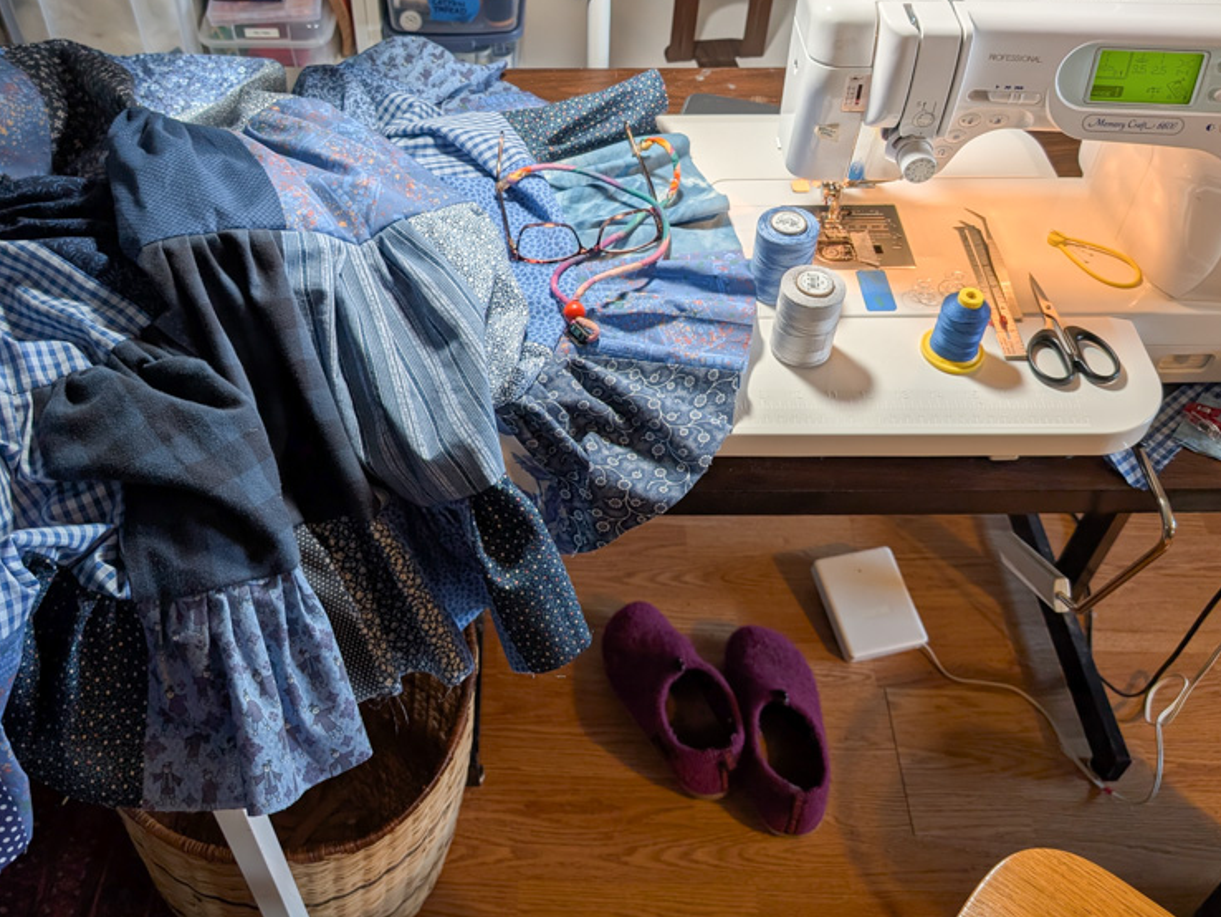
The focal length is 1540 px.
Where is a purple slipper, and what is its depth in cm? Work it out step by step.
Pixel: (780, 730)
Edge pixels: (758, 626), (801, 833)
Apparent size = sqrt((801 - 758)^2 + (833 - 626)^2) = 211 px
Real size ≈ 25.4 cm
Distance from the camera = focal length * real size / apparent size = 1540 * 25.4 / 211 = 185.4 cm
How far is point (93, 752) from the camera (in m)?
1.25
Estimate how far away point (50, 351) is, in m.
1.26
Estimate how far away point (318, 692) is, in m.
1.27
